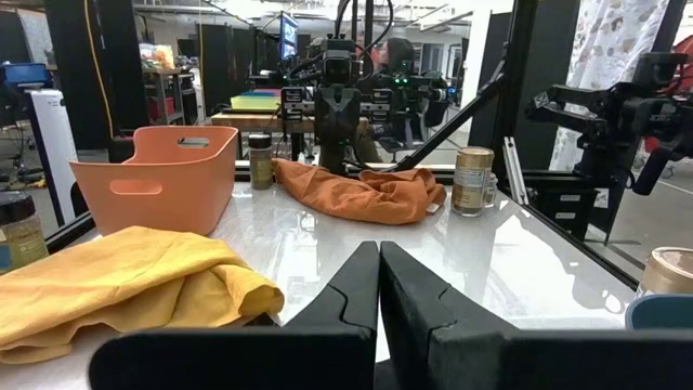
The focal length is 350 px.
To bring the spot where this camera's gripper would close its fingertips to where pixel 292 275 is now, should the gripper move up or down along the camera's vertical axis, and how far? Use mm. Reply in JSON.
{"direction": "down", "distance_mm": 75}

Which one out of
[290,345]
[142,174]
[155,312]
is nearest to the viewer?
[290,345]

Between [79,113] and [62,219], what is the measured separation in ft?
7.946

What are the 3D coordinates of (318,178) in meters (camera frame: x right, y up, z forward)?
(-0.058, 0.040, 0.682)

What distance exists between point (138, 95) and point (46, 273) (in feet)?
14.566

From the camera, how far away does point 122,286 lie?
32.1cm

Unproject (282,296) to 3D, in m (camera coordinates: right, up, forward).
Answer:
(-0.067, -0.098, 0.352)

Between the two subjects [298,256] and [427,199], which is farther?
[427,199]

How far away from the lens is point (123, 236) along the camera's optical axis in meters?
0.406

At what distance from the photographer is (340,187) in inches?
25.17

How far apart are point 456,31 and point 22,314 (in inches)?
147.46

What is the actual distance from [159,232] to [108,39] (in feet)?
14.997

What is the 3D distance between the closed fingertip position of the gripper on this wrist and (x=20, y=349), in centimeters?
35.3

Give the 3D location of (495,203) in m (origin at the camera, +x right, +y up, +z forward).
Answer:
(0.286, -0.009, 0.683)

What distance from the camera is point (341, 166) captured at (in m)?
0.739

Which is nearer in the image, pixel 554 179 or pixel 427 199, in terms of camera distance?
pixel 427 199

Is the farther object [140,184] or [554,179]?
[554,179]

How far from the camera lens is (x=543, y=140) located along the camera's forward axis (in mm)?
2086

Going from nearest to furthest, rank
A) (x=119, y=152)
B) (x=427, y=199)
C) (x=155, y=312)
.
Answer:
(x=155, y=312)
(x=427, y=199)
(x=119, y=152)

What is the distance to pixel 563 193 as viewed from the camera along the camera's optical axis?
0.795 meters

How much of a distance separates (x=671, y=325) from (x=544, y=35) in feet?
5.687

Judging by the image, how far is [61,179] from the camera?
2.165 metres

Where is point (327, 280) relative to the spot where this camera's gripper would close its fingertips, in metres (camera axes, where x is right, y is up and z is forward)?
(-0.036, -0.079, 0.312)

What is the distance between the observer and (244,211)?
23.89 inches

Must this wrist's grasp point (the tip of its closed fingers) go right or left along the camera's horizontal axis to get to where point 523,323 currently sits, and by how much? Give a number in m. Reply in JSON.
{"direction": "right", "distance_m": 0.170}

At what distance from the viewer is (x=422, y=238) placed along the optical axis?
53.2 centimetres

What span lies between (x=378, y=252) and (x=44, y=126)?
2.669 meters
